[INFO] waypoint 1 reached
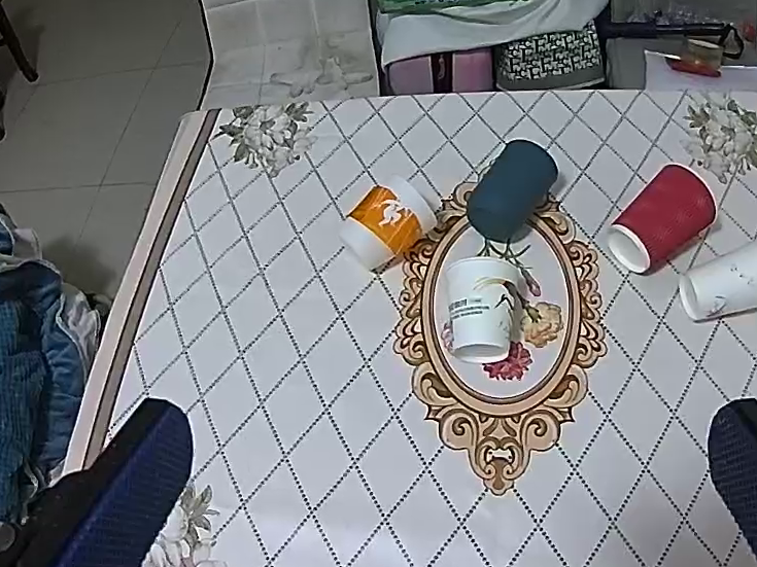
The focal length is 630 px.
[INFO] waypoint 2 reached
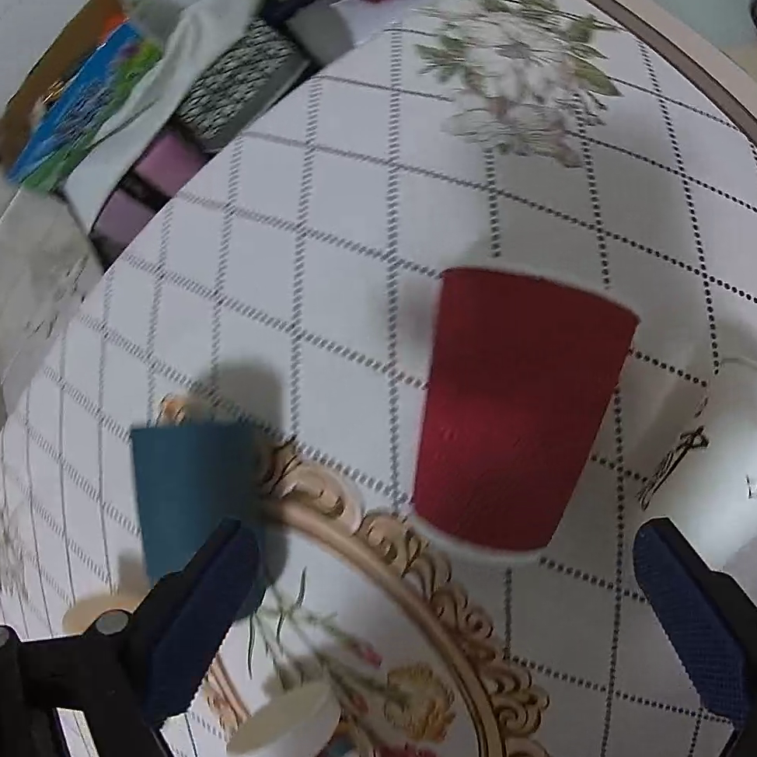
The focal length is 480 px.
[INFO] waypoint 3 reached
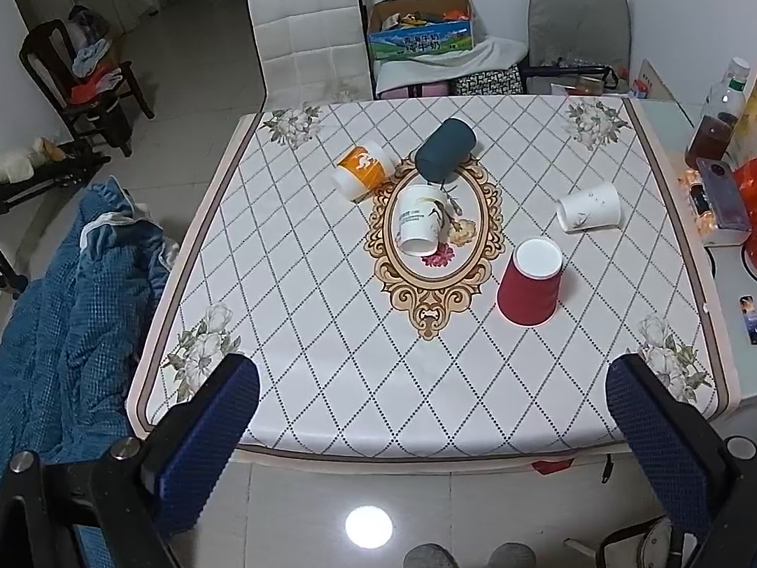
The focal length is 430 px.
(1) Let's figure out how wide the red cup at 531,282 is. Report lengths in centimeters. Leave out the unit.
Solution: 7.3
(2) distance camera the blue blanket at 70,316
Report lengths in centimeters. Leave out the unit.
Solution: 84.8
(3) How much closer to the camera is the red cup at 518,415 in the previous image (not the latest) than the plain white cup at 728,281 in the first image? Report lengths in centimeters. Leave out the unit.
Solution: 43.0
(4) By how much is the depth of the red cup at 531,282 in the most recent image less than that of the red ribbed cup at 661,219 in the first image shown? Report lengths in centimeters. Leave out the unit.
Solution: 14.4
